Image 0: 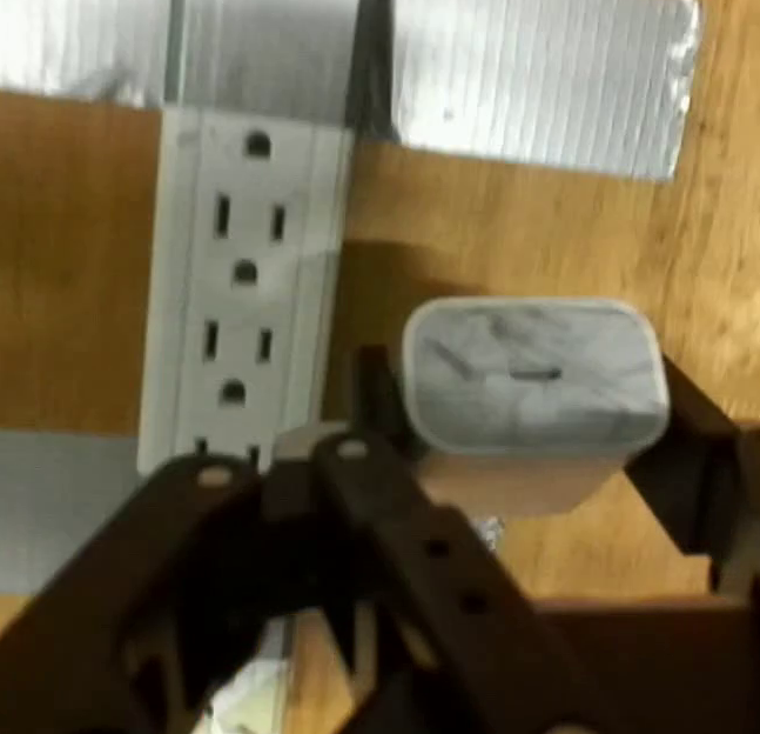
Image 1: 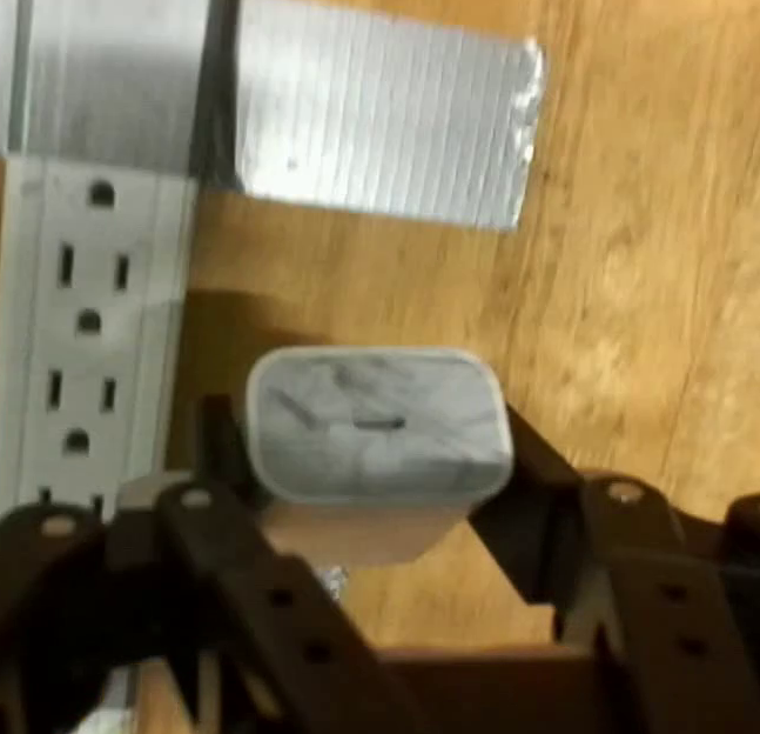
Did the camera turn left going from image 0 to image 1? No
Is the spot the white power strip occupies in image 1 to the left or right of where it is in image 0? Left
